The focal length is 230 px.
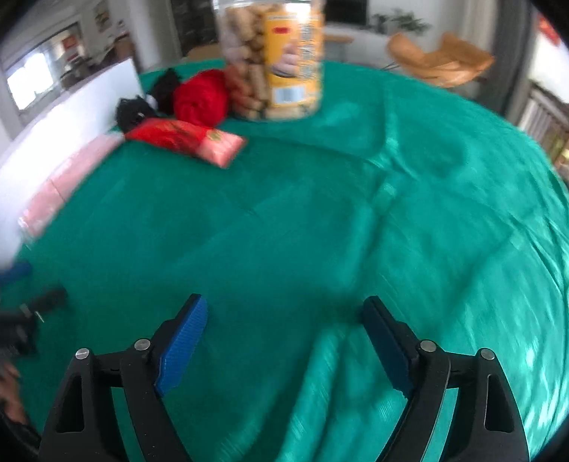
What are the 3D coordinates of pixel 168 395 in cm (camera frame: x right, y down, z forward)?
(-6.1, 8.7, 8.7)

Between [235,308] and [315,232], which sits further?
[315,232]

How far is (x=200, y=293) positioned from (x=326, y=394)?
0.283ft

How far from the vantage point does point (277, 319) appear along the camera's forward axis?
11.3cm

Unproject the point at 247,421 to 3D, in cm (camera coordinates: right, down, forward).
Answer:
(-1.7, 9.1, 8.2)

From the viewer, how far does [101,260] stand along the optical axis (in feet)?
0.445

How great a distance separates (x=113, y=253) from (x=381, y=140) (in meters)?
0.251

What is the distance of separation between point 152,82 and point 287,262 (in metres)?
0.541

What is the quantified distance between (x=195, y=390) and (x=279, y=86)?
0.237 m

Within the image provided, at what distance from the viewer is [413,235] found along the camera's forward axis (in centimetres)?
13.6

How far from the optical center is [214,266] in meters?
0.131

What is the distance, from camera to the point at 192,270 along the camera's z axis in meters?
0.130

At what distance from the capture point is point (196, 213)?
6.09 inches

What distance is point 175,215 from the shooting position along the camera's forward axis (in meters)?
0.155

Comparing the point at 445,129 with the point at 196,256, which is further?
the point at 445,129

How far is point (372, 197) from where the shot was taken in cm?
15.6

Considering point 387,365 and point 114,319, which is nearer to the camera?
point 387,365

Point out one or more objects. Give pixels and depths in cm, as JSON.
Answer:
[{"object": "yarn", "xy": [201, 96], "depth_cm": 18.5}, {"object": "red pouch", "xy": [186, 139], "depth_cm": 17.7}]
